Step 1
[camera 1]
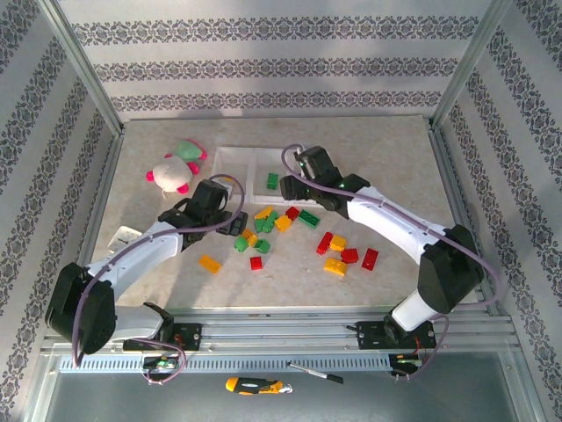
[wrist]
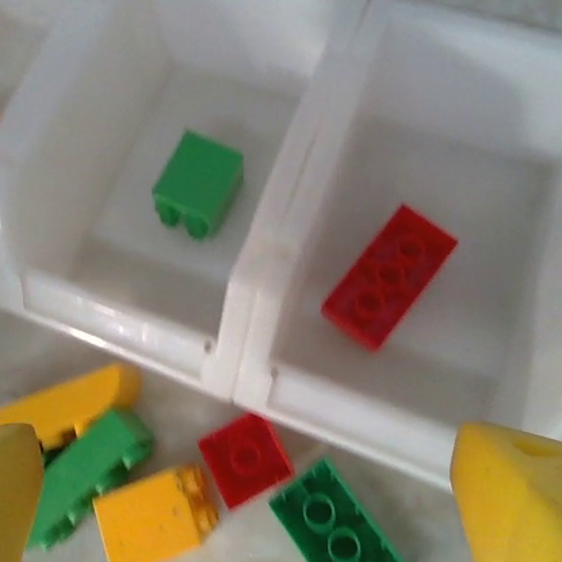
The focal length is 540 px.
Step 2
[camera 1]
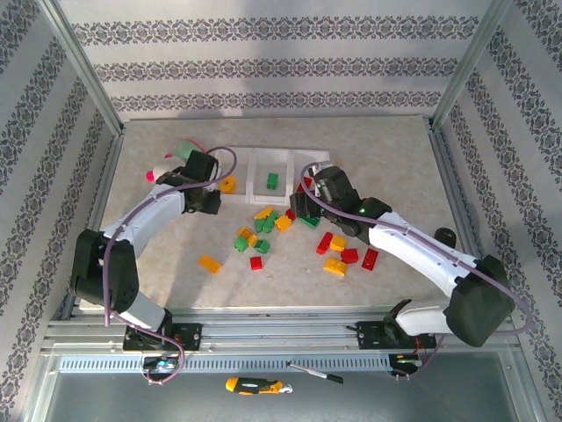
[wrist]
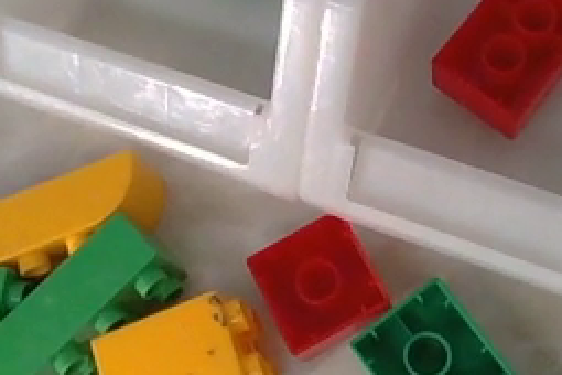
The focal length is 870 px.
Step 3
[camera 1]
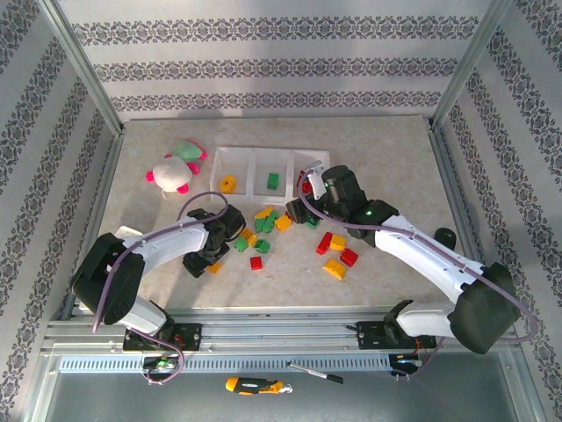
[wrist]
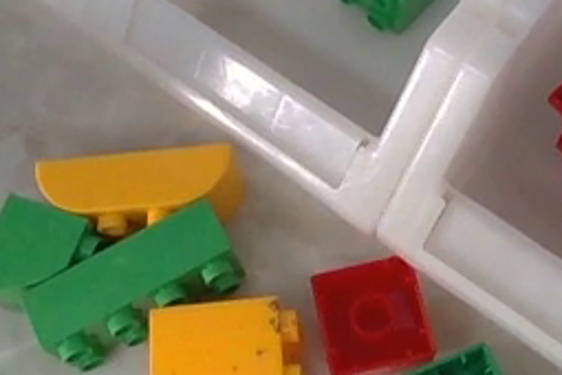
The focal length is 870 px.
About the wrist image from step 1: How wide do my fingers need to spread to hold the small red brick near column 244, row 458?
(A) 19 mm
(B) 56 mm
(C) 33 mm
C
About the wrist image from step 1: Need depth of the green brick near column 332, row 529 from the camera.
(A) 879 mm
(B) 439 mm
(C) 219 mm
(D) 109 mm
C
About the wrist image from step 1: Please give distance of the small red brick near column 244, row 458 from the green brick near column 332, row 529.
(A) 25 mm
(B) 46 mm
B
